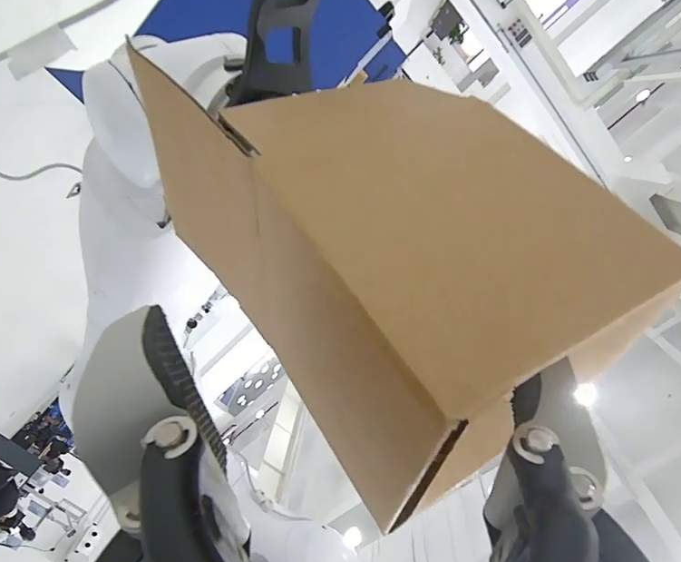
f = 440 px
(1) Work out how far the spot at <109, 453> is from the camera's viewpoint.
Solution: approximately 8.2 centimeters
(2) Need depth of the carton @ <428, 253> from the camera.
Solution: approximately 9.8 centimeters
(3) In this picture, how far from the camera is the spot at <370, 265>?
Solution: approximately 9.5 centimeters
